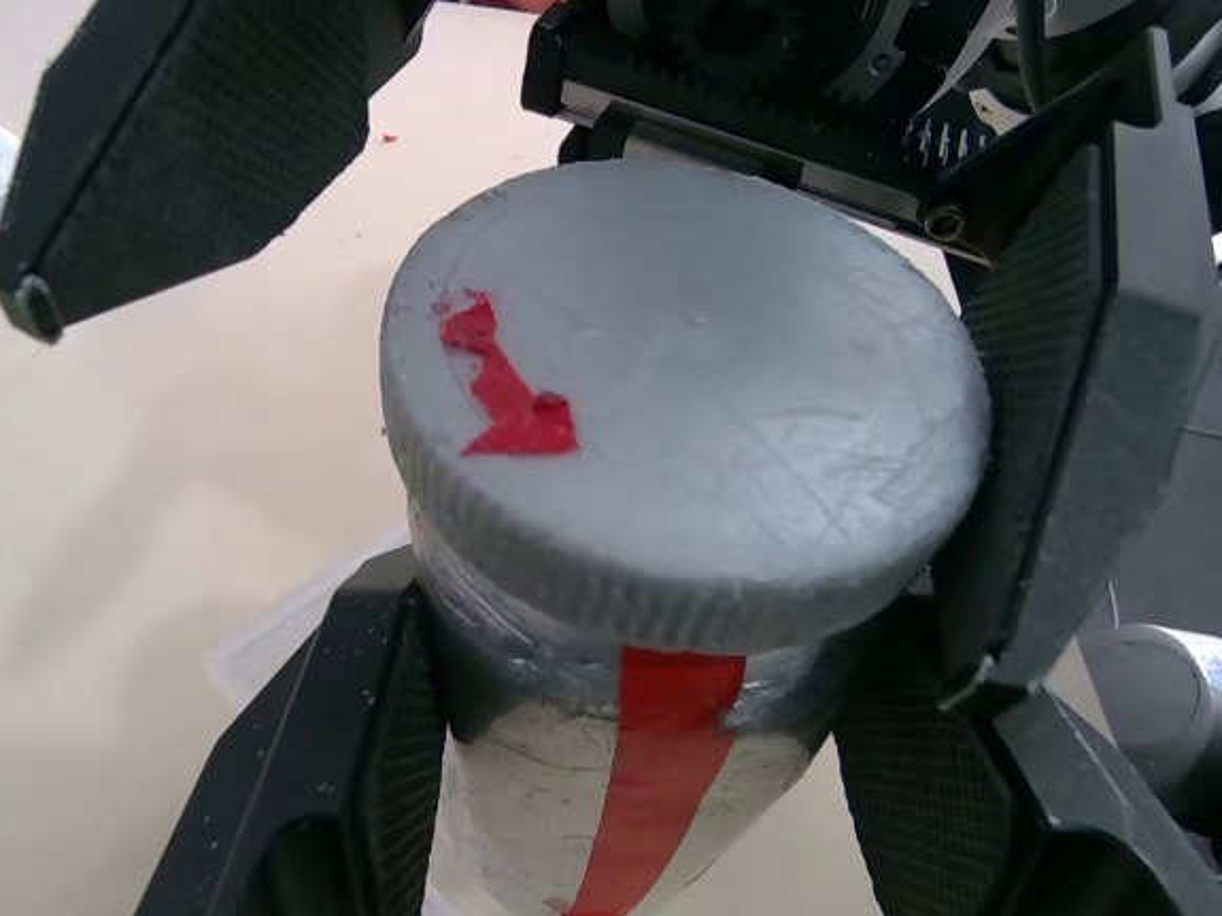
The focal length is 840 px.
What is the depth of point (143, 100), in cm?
6.1
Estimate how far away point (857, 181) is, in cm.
10.9
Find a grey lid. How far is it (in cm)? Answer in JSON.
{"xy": [772, 383], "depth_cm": 6.1}
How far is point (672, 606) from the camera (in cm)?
5.4
